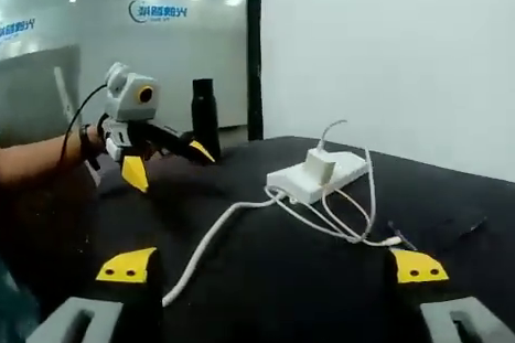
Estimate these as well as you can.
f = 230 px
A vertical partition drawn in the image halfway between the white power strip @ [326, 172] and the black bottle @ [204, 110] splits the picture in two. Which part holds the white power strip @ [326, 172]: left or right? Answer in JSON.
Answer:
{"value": "right"}
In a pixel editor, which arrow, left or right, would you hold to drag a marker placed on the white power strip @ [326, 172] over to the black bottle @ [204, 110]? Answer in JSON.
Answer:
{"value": "left"}
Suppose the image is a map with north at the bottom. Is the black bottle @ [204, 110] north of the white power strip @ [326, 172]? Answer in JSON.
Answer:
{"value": "no"}
